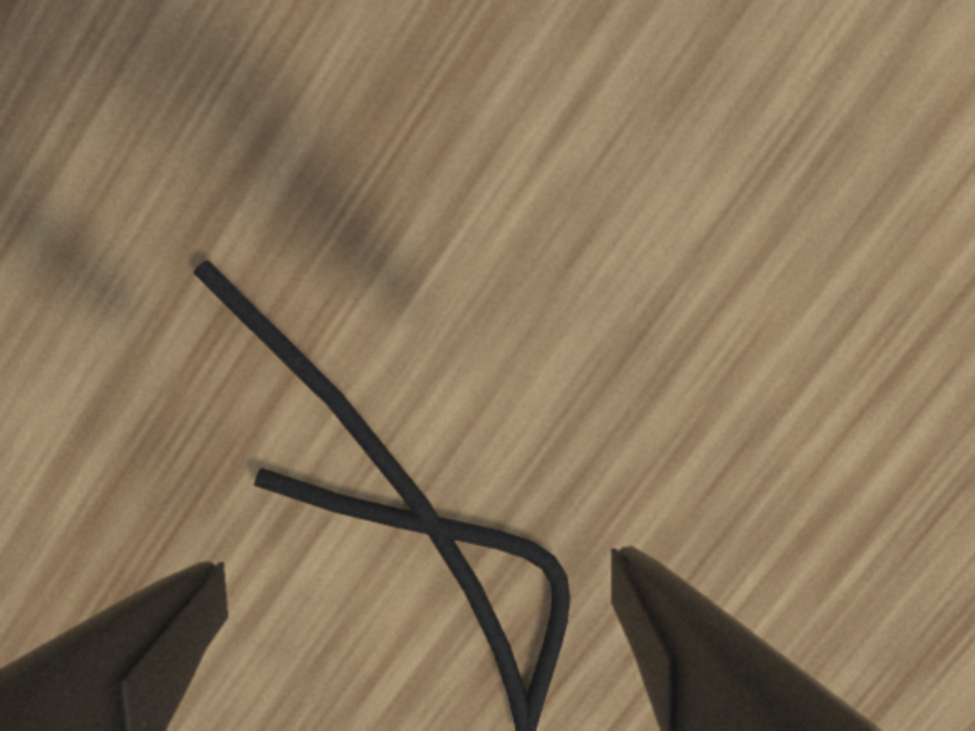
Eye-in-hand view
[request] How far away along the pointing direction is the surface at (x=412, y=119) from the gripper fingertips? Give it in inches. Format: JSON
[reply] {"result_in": 2.9}
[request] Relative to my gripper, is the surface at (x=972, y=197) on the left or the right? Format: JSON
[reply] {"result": "right"}
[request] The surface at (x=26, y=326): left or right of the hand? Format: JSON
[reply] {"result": "left"}
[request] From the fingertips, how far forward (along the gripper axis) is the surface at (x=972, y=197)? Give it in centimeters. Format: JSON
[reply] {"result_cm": 6.8}
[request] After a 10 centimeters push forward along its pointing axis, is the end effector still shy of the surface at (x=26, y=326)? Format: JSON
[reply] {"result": false}
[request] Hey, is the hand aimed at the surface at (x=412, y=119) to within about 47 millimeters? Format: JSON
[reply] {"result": false}
